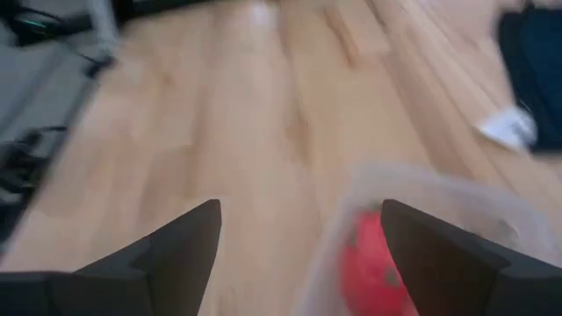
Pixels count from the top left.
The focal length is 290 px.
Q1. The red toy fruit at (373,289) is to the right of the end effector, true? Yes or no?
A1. Yes.

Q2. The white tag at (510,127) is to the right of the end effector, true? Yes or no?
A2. Yes.

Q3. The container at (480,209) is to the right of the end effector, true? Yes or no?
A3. Yes.

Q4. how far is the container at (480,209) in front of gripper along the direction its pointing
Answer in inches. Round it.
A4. ~4 in.

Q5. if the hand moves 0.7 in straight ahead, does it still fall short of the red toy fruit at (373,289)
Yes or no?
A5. Yes.

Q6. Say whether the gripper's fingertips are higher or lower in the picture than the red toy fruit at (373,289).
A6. Higher.

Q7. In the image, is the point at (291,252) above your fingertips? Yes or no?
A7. No.

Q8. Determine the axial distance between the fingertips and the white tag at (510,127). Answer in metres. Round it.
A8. ~0.17 m.

